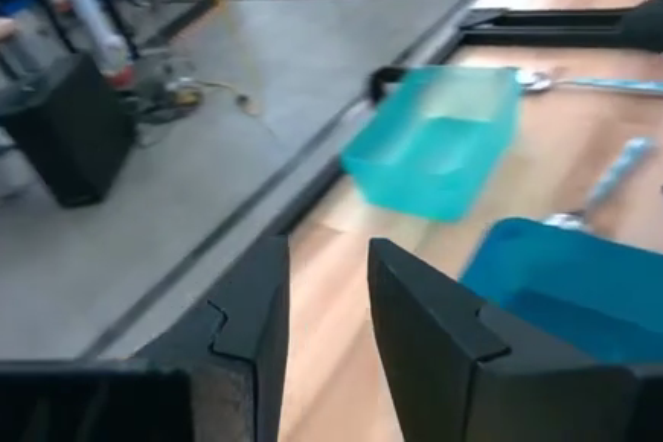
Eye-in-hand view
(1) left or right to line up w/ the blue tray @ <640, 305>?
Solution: Right.
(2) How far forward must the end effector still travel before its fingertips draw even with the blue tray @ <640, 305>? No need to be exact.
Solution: About 7 in.
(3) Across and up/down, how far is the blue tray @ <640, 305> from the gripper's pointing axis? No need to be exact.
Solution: Right: 9 in and down: 5 in.
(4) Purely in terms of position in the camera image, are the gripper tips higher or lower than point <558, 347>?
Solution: Higher.
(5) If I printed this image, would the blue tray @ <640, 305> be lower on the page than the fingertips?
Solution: Yes.
